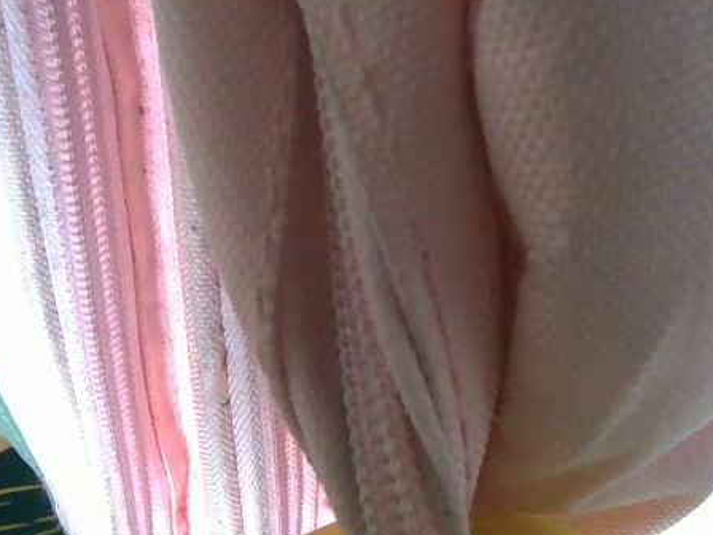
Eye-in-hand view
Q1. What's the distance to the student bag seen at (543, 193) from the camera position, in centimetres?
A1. 6 cm.

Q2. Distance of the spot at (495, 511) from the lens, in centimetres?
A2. 8 cm.

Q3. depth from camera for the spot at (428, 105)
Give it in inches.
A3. 2 in.

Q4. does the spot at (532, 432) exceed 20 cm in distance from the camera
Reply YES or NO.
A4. NO.

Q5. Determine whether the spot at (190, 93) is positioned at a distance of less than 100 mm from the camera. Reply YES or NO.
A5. YES.

